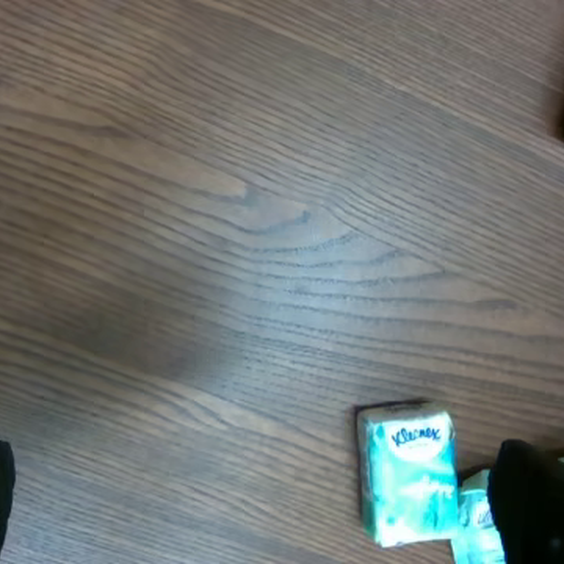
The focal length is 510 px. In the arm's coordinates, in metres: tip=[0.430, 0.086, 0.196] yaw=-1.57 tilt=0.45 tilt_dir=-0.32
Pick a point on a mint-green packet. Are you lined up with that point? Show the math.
Mint-green packet: pixel (406, 431)
Going straight down, the gripper lands at: (190, 331)
Offset right in the image ~ 0.120 m
Offset up in the image ~ -0.054 m
Image right, in the arm's axes = (cos(yaw), sin(yaw)) = (cos(-1.57), sin(-1.57)) = (0.001, -1.000)
Image up, in the arm's axes = (-sin(yaw), cos(yaw)) = (1.000, 0.001)
Move = offset right * image right + offset up * image up = 0.120 * (0.001, -1.000) + (-0.054) * (1.000, 0.001) = (-0.054, -0.120) m
New position = tip + move = (0.430, 0.086) + (-0.054, -0.120) = (0.376, -0.034) m
Distance to move = sqrt((-0.054)**2 + (-0.120)**2) = 0.132 m
Lined up (within 0.02 m)? 0.132 >= 0.02, so no
